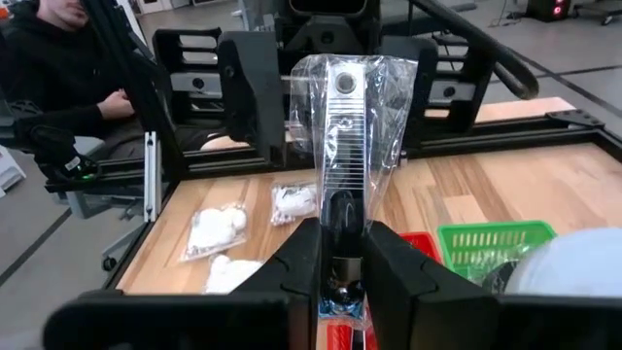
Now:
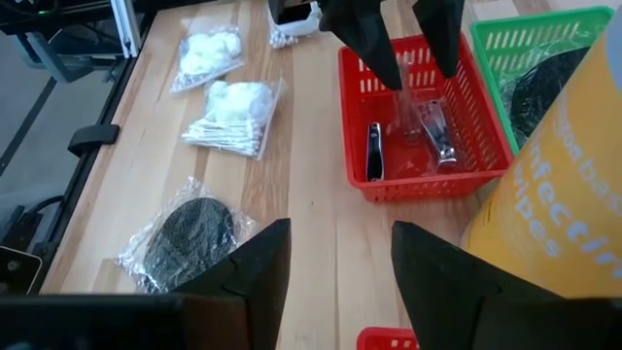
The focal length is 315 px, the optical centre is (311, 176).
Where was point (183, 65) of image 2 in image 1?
[193, 237]
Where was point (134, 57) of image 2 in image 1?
[152, 222]
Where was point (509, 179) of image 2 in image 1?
out of view
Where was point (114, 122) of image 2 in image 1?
[119, 286]
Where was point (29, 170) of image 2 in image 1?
[12, 301]
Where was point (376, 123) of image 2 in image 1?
hidden
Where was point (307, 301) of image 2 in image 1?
out of view
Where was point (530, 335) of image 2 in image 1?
on the gripper
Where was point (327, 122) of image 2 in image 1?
hidden
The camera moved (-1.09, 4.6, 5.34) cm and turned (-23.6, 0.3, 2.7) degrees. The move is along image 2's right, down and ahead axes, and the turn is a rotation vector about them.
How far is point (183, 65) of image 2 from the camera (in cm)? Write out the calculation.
In image 1: (193, 237)
Lens distortion: small
Without the rotation = (193, 237) rotated by (23.6, -0.3, -2.7) degrees = (191, 111)
Parallax in y = 111 − 65 = 46 px
Pixels from centre = 111 − 176 = -65 px
Depth = (focal length × move down − pixels from centre × move ahead) / parallax = (315 × 4.6 − (-65) × 5.34) / 46 = (1449 − (-347.1)) / 46 = 1796.1 / 46 = 39.0 cm
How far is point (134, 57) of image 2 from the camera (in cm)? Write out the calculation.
In image 1: (152, 222)
Lens distortion: small
Without the rotation = (152, 222) rotated by (23.6, -0.3, -2.7) degrees = (146, 98)
Parallax in y = 98 − 57 = 41 px
Pixels from centre = 98 − 176 = -78 px
Depth = (focal length × move down − pixels from centre × move ahead) / parallax = (315 × 4.6 − (-78) × 5.34) / 41 = (1449 − (-416.52)) / 41 = 1865.52 / 41 = 45.5 cm
